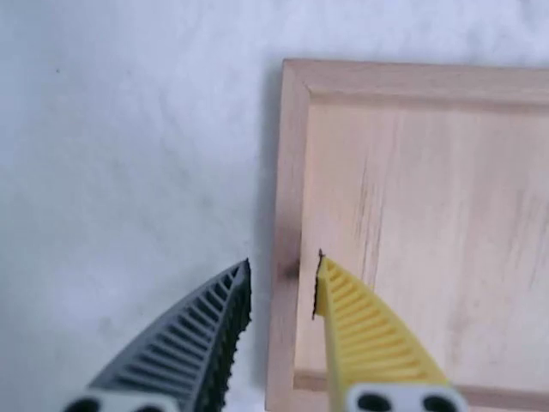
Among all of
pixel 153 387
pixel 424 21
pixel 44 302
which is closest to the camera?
pixel 153 387

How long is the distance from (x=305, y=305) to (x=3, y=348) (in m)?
0.116

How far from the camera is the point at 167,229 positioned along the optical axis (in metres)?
0.137

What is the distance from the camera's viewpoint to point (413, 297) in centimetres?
13.5

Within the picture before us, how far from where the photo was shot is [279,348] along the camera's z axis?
137 millimetres

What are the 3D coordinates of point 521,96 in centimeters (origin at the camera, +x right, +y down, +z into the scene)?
(7.6, -3.4, 12.0)

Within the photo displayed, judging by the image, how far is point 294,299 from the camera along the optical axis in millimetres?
134

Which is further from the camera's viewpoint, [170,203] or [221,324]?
[170,203]

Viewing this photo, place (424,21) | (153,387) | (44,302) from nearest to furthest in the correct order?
(153,387), (424,21), (44,302)

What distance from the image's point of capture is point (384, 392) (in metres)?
0.074

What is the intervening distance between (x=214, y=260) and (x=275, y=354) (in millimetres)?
40

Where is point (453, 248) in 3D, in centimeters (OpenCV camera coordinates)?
(6.1, 1.4, 13.2)

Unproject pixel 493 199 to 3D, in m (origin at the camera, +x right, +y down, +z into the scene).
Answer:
(0.072, -0.003, 0.129)

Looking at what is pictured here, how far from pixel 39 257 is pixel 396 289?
12.8cm

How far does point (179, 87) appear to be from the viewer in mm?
130

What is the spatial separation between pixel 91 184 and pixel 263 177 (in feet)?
0.198

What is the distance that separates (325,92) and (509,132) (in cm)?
6.1

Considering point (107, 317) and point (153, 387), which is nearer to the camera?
point (153, 387)

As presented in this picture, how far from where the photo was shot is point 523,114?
12.4 centimetres

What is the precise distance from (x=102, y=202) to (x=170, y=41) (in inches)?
2.35

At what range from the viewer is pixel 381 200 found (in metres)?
0.131

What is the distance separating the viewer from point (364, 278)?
0.444ft

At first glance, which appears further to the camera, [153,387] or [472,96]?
[472,96]
